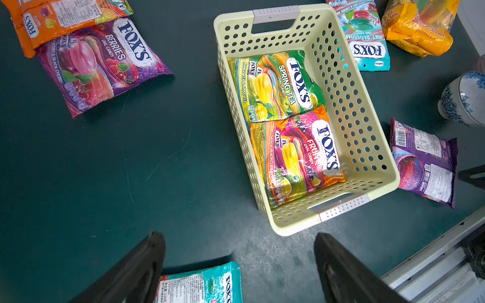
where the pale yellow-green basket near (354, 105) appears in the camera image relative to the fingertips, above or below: Above
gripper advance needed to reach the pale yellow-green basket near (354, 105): 22 centimetres
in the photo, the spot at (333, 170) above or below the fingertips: Above
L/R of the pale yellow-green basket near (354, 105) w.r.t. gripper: Right
